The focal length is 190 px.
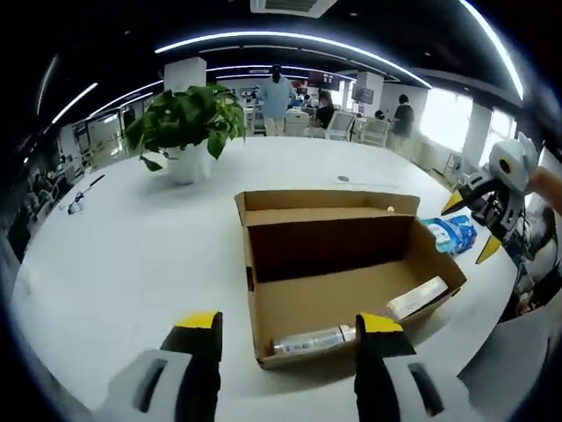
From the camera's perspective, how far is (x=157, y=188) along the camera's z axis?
1.520ft

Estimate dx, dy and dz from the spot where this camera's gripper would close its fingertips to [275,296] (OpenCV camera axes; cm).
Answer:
(-1.7, 4.3, 11.8)

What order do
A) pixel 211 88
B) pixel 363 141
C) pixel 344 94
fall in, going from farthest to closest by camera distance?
1. pixel 344 94
2. pixel 363 141
3. pixel 211 88

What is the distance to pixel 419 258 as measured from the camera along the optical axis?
0.270m

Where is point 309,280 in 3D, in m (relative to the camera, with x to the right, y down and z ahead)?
(0.029, 0.078, 0.267)

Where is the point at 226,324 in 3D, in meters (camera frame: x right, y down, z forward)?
(-0.082, 0.125, 0.208)

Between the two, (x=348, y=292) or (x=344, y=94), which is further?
(x=344, y=94)

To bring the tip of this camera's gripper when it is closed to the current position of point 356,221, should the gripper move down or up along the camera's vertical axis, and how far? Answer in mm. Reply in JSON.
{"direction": "up", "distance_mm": 61}

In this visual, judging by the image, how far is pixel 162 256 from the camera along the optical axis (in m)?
0.278

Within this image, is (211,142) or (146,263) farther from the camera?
(211,142)

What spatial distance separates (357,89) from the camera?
2555mm

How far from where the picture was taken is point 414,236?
279 millimetres

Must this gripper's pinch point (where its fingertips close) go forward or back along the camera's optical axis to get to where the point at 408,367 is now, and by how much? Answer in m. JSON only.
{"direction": "back", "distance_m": 0.076}

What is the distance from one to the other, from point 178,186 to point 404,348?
1.952 ft

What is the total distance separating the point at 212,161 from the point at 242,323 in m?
0.610

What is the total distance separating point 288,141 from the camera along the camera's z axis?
90.6 cm

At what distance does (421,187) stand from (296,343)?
0.780 meters

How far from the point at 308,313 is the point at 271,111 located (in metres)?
2.745

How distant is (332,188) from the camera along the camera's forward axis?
51.2 centimetres

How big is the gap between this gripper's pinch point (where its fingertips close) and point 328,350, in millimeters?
56

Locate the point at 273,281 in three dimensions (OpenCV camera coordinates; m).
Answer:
(-0.024, 0.077, 0.261)

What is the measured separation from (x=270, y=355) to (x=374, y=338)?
12.7cm

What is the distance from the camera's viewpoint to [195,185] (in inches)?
18.77

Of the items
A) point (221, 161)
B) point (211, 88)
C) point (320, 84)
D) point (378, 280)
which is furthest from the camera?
point (320, 84)

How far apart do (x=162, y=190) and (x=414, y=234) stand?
645 millimetres

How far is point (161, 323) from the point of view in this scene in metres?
0.187

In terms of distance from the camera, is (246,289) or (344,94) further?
(344,94)
